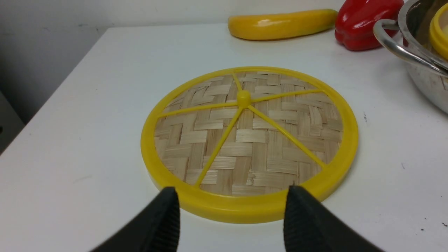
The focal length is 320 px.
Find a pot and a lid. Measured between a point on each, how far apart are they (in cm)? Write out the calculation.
Pot: at (427, 67), depth: about 28.8 cm
Lid: at (249, 133), depth: about 29.7 cm
Offset in the image plane: about 17.1 cm
Depth offset = 29.7 - 28.8 = 0.9 cm
Distance = sqrt(offset in the image plane^2 + depth offset^2) = sqrt(17.1^2 + 0.9^2) = 17.1 cm
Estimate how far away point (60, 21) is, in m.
0.537
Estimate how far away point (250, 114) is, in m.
0.313
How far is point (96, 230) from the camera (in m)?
0.259
